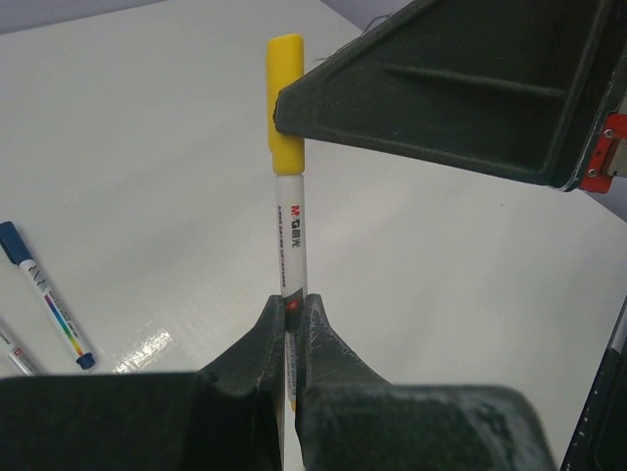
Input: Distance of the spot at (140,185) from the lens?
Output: Close to 36.1 cm.
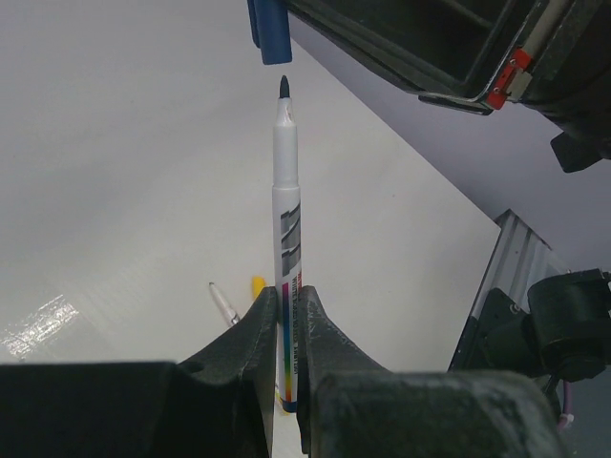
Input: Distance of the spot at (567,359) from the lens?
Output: Close to 33.3 cm.
